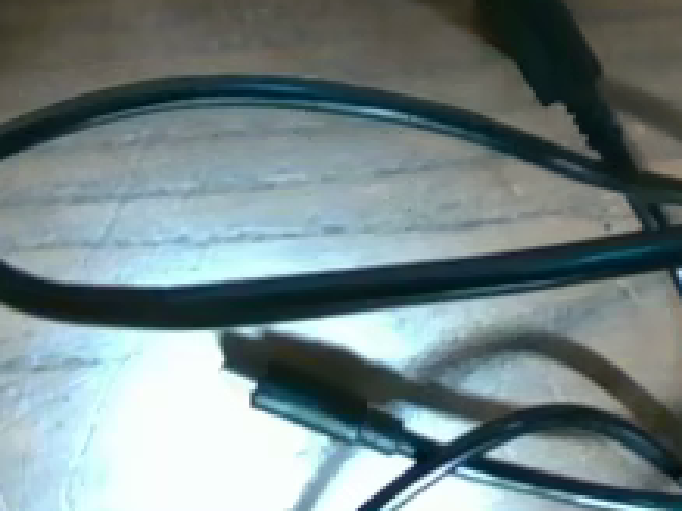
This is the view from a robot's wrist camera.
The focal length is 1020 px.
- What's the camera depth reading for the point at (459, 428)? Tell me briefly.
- 0.179 m from the camera.
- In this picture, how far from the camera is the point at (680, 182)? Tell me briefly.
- 0.164 m or so.
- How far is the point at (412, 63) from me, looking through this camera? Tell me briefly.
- About 0.161 m from the camera.
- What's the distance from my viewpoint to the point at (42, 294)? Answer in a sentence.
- I'd estimate 0.162 m.
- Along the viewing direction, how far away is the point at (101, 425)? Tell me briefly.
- 0.172 m.
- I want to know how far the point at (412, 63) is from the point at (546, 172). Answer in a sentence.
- My estimate is 0.029 m.
